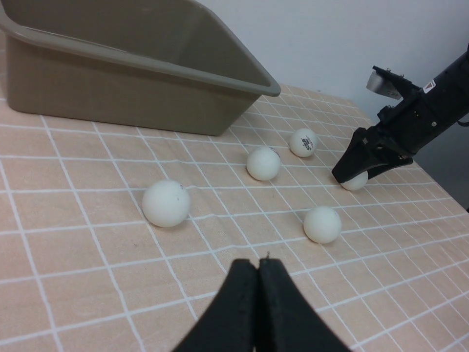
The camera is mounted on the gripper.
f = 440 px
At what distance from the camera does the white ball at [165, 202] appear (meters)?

~0.35 m.

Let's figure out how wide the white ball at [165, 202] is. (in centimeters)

~4 cm.

